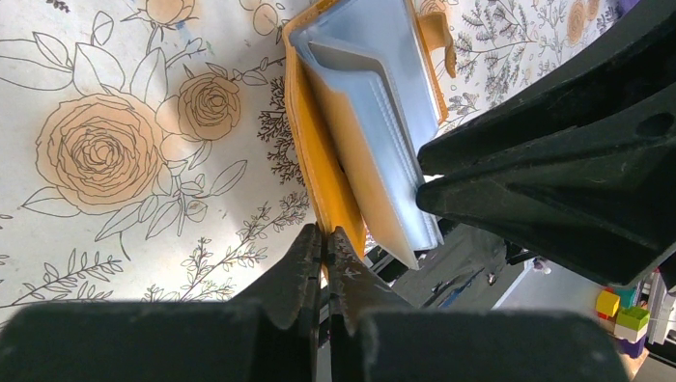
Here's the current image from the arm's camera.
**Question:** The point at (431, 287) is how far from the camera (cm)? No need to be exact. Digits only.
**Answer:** 31

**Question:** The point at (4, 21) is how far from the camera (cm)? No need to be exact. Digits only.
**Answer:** 11

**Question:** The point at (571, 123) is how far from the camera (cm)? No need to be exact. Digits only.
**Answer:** 15

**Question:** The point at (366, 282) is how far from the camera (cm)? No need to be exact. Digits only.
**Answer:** 9

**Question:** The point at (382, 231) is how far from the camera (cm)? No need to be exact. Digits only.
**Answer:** 17

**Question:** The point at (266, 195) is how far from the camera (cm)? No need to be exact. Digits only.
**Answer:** 19

